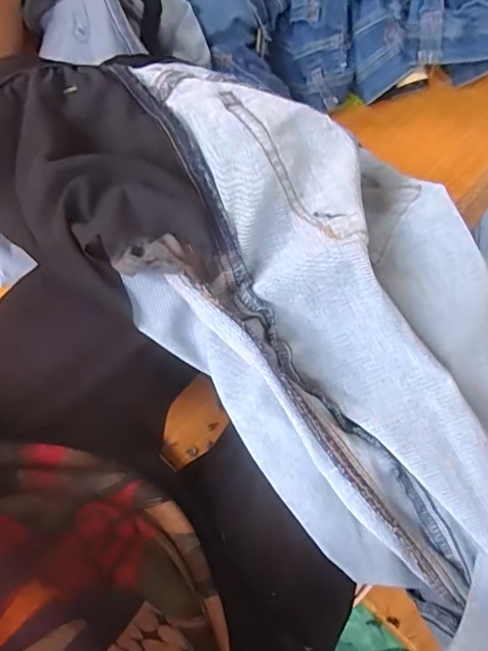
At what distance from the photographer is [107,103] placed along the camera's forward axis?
300 millimetres

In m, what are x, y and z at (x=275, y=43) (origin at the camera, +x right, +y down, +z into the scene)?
(0.047, -0.399, 0.802)

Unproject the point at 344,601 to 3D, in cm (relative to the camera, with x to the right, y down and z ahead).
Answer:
(6.5, 18.0, 31.3)

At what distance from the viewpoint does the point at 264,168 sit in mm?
294

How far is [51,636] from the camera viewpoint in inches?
7.85

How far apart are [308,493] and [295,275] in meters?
0.12

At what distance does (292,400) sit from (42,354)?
0.17 m

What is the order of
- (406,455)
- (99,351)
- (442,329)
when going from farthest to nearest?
(99,351) → (442,329) → (406,455)

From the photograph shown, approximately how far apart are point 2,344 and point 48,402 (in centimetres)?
5.6

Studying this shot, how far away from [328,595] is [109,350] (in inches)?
8.26

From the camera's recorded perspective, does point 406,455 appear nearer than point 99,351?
Yes

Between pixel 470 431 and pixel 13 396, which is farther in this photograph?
pixel 13 396

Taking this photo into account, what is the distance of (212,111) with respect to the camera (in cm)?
30.2

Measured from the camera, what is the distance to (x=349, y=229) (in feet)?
0.89

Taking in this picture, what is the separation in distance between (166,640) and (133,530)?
74mm

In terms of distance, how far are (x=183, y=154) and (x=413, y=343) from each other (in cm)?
16.2

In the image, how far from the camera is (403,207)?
0.32 meters

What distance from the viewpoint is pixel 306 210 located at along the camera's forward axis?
11.56 inches

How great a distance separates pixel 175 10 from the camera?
701 millimetres

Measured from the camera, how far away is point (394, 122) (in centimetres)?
79.7

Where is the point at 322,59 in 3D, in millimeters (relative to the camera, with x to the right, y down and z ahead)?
(108, -355, 752)

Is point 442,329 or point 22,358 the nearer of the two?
point 442,329

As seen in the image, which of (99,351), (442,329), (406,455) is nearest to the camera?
(406,455)
